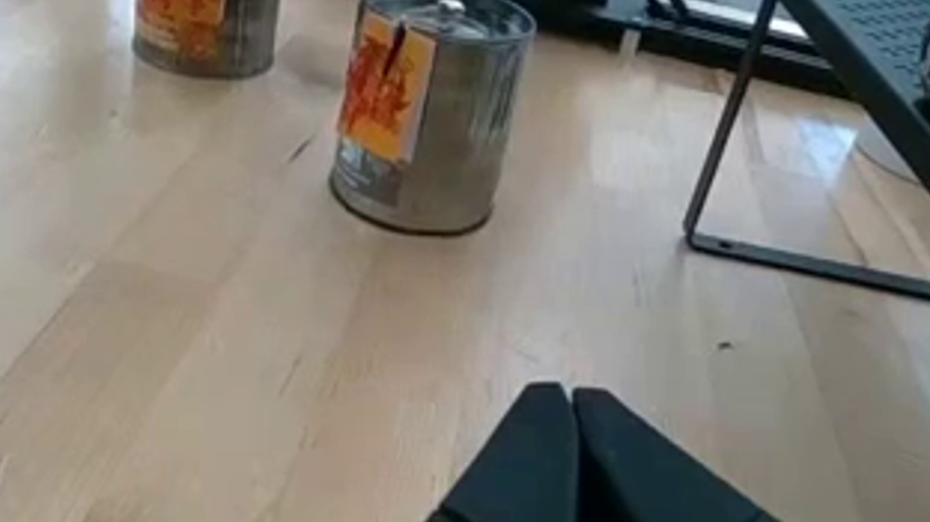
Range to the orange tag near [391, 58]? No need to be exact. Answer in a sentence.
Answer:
The orange tag near [391, 58] sits about 38 cm away.
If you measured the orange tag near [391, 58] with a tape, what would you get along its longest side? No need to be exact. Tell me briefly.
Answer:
close to 5 cm
